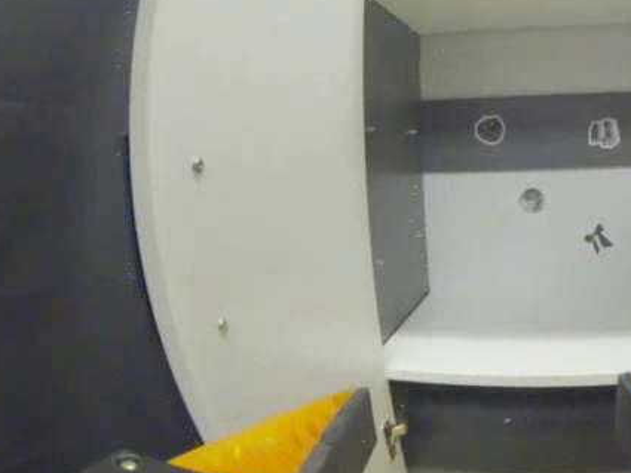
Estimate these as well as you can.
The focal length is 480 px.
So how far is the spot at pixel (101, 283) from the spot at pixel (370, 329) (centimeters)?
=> 77.7 centimeters
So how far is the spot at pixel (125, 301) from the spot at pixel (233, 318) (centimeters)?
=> 89.0 centimeters
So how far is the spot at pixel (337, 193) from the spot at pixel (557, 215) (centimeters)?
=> 41.3 centimeters
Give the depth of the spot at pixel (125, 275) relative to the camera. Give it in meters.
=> 1.092 meters
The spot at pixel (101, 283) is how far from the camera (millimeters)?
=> 1037 millimeters
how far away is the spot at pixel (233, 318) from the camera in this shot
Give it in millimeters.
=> 309 millimeters
